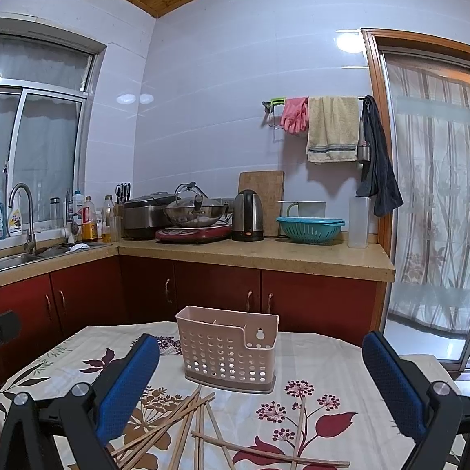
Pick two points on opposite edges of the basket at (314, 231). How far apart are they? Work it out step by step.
Physical span ~ 24.4 cm
Edge pixels: (282, 230), (339, 232)
Span in pixels = sqrt((339 - 282)**2 + (232 - 230)**2) = 57 px
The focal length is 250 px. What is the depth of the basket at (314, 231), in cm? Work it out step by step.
Depth = focal length * physical span / span in pixels = 250 * 24.4 / 57 = 107.0 cm
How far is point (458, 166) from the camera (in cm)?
101.8
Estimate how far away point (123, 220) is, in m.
1.19
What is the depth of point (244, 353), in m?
0.42
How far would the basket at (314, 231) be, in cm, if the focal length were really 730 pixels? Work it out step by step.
Depth = focal length * physical span / span in pixels = 730 * 24.4 / 57 = 312.5 cm
